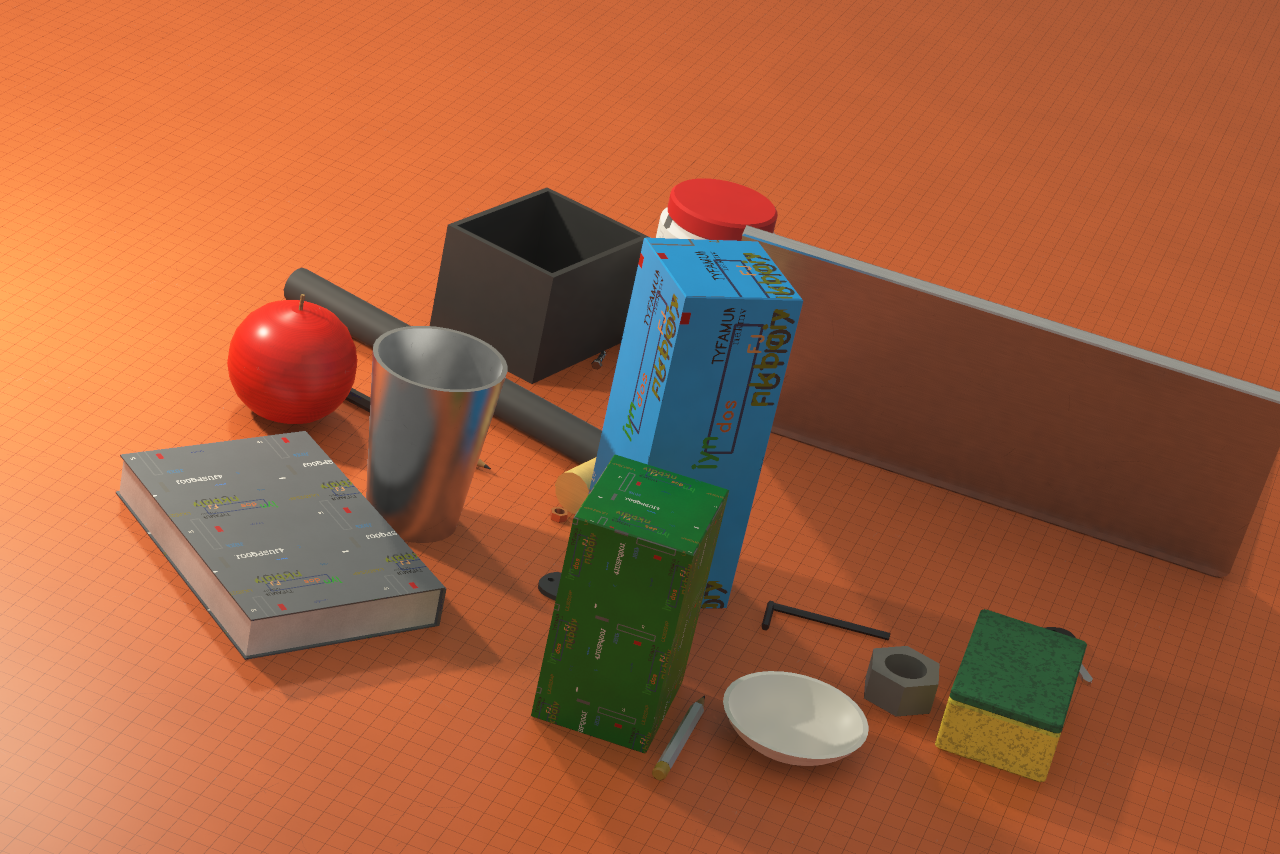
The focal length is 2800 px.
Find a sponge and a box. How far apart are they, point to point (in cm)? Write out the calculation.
Sponge: pixel (1011, 695), depth: about 154.4 cm
Box: pixel (628, 602), depth: about 145.9 cm
Offset across the image: about 21.8 cm
Depth offset = 154.4 - 145.9 = 8.5 cm
Straight-line distance = sqrt(offset across the image^2 + depth offset^2) = sqrt(21.8^2 + 8.5^2) = 23.4 cm
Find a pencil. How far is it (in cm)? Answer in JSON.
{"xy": [678, 740], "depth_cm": 150.1}
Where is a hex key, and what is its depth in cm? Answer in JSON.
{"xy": [819, 619], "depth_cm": 164.7}
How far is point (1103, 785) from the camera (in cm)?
155.7
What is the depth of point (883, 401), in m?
1.764
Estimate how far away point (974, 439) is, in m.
1.762
